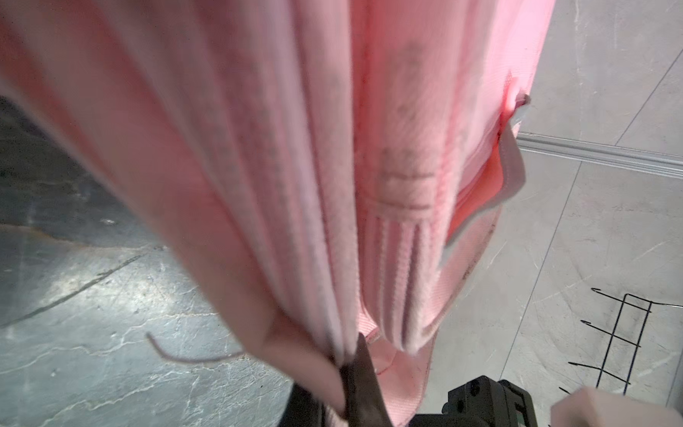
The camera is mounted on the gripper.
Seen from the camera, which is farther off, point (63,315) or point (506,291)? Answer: point (506,291)
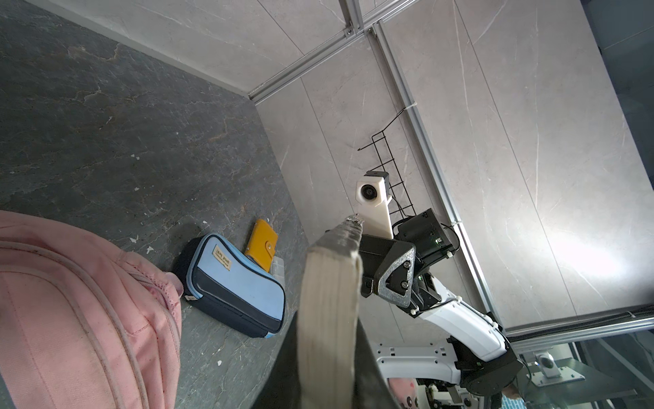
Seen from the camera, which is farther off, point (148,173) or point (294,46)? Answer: point (294,46)
